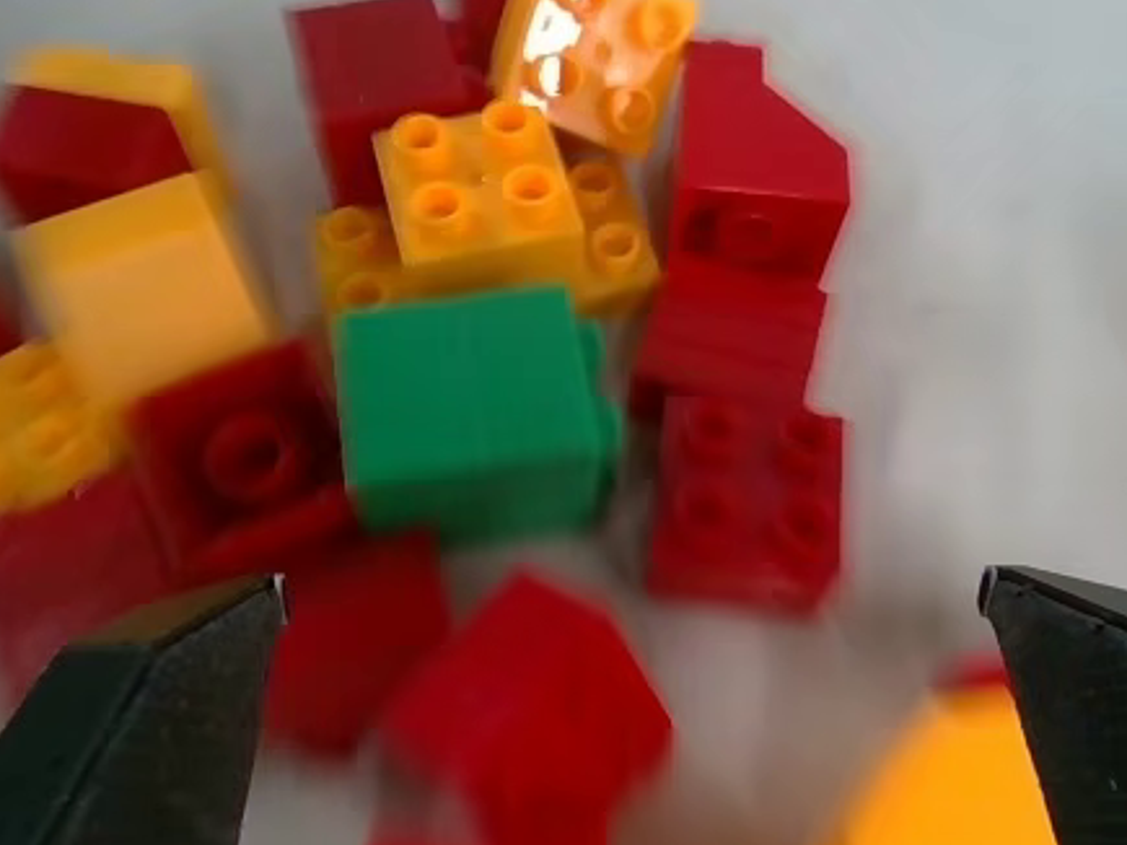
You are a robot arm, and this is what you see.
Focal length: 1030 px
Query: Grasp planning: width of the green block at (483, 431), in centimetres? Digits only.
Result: 3.8
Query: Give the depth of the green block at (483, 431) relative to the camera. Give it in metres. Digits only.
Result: 0.144
